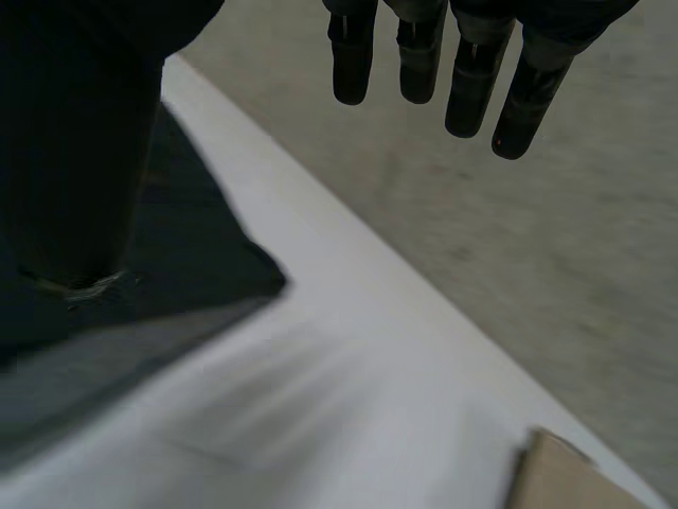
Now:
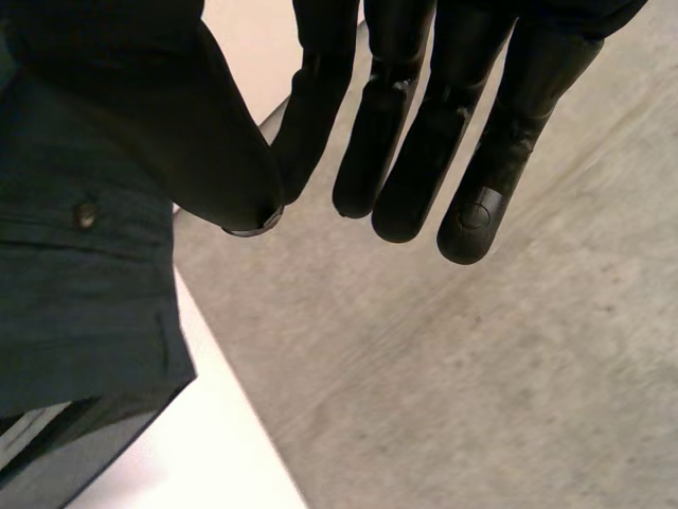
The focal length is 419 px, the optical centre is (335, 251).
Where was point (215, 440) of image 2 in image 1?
[291, 195]
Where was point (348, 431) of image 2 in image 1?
[423, 169]
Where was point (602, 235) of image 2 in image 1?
out of view
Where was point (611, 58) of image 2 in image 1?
out of view
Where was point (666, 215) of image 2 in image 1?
out of view
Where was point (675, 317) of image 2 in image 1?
out of view
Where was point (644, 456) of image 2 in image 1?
out of view
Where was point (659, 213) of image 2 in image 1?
out of view
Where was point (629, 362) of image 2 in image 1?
out of view
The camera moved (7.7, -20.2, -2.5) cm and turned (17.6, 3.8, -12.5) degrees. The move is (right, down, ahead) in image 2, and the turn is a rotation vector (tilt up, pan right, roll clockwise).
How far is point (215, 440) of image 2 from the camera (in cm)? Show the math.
Same point in image 1: (291, 195)
Lens distortion: small
Corrected for the turn = (291, 195) rotated by (-17.6, -3.8, 12.5) degrees = (262, 312)
Parallax in y = 312 - 440 = -128 px
Pixels from centre = 312 - 251 = 61 px
Depth = (focal length * move down - pixels from centre * move ahead) / parallax = (419 * (-20.2) - 61 * (-2.5)) / (-128) = (-8463.8 - (-152.5)) / (-128) = -8311.3 / (-128) = 64.9 cm
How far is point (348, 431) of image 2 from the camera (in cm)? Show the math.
Same point in image 1: (423, 169)
Lens distortion: small
Corrected for the turn = (423, 169) rotated by (-17.6, -3.8, 12.5) degrees = (395, 316)
Parallax in y = 316 - 431 = -115 px
Pixels from centre = 316 - 251 = 65 px
Depth = (focal length * move down - pixels from centre * move ahead) / parallax = (419 * (-20.2) - 65 * (-2.5)) / (-115) = (-8463.8 - (-162.5)) / (-115) = -8301.3 / (-115) = 72.2 cm
